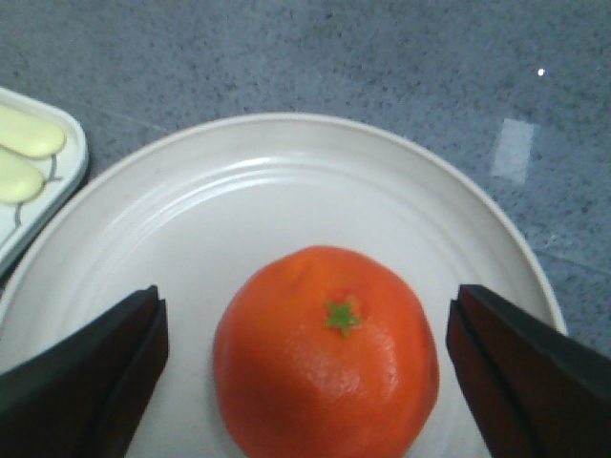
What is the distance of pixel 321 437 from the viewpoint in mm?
117

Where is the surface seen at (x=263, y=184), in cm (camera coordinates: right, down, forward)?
(-1.9, -1.1, 20.6)

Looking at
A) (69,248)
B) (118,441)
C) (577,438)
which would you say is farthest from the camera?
(69,248)

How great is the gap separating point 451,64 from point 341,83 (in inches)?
2.66

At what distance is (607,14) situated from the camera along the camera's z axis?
0.31 m

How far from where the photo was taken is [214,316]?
185 mm

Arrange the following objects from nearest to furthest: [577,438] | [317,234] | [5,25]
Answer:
1. [577,438]
2. [317,234]
3. [5,25]

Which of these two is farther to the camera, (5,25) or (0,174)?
(5,25)

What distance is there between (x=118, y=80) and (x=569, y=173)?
0.788ft

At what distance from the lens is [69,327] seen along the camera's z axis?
17.1cm

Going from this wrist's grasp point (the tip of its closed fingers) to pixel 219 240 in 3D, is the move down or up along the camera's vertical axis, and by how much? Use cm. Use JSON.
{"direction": "up", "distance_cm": 2.0}

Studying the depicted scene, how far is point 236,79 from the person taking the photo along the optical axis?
26.3 cm

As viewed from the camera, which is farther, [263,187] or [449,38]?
[449,38]

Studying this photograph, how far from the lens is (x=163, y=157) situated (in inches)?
7.84

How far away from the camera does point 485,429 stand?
10.3 cm

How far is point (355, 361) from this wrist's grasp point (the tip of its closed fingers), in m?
0.02

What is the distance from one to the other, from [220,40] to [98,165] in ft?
0.35

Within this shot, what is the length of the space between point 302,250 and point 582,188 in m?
0.16

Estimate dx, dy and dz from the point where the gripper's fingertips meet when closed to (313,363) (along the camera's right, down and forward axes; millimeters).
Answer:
(2, 7, 6)

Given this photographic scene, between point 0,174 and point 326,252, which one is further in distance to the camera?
point 0,174

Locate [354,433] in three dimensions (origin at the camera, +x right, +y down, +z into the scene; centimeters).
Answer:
(1.2, 5.5, 11.6)

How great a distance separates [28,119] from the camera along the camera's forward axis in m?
0.22

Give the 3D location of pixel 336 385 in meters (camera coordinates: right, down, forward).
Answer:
(0.008, 0.044, 0.119)

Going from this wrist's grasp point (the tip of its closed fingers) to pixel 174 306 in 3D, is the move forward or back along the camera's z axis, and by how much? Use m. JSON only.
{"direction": "forward", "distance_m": 0.069}

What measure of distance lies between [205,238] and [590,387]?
15.6 centimetres

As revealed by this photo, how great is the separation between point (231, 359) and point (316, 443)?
0.03m

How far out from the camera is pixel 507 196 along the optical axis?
8.92 inches
